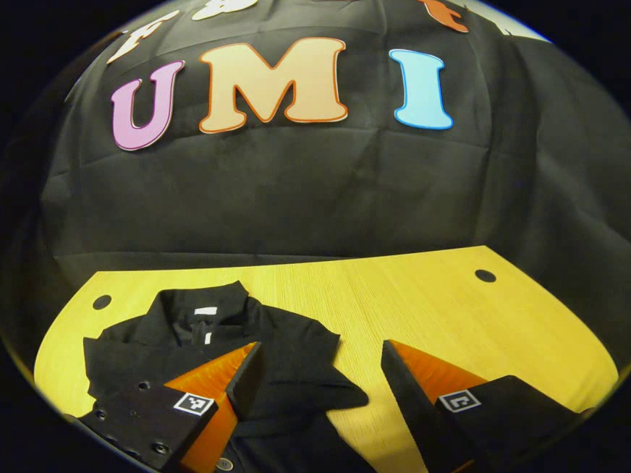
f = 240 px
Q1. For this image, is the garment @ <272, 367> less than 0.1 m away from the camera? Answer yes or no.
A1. no

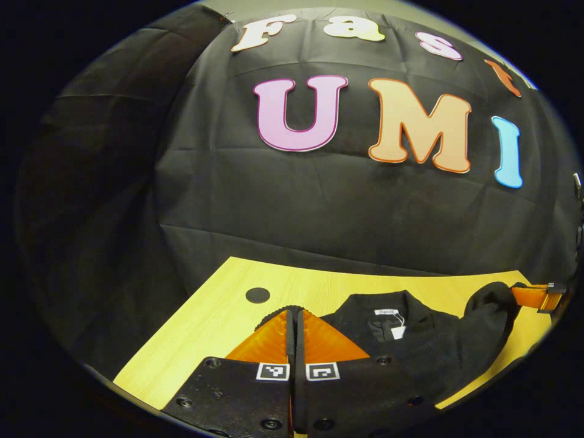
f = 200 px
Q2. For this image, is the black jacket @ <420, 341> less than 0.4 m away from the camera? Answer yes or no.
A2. yes

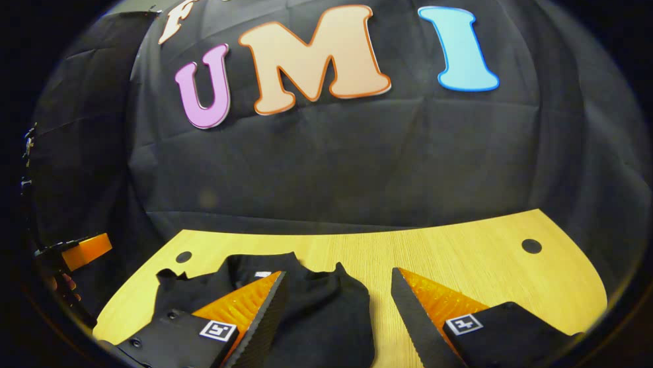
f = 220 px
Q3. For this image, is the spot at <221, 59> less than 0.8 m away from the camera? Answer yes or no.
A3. yes

